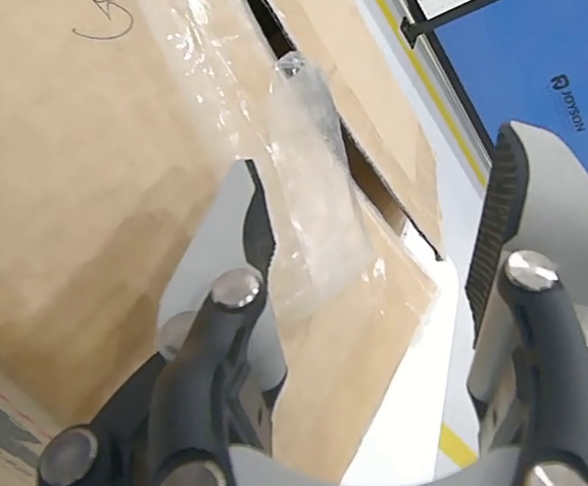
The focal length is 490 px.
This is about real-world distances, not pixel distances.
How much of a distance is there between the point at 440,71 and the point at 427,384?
2389 mm

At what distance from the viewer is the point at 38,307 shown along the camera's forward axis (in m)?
0.125

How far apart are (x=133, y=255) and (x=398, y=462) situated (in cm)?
44.6

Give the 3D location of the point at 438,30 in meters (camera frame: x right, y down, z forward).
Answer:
(0.731, -1.082, 2.408)

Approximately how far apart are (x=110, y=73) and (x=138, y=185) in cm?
3.2

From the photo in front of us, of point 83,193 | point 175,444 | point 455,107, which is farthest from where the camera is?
point 455,107

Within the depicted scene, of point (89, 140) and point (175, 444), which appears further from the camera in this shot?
point (89, 140)

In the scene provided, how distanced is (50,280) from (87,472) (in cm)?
5.9

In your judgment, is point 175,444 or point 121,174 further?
point 121,174

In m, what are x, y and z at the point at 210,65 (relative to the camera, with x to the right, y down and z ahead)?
(-0.028, -0.055, 0.162)

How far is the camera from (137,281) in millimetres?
143

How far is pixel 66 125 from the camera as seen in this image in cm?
13.2

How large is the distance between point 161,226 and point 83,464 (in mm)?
76

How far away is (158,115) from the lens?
0.152 meters

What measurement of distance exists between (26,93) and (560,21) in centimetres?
264.5

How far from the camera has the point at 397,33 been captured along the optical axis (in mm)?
2276

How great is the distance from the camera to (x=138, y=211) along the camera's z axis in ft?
0.474

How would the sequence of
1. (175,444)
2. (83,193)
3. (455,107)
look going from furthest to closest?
1. (455,107)
2. (83,193)
3. (175,444)

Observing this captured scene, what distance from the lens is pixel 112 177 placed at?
5.51 inches

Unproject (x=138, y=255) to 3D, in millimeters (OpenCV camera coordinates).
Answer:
(-40, 4, 143)

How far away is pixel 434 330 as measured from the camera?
62.1cm

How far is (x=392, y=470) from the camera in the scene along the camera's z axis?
500mm
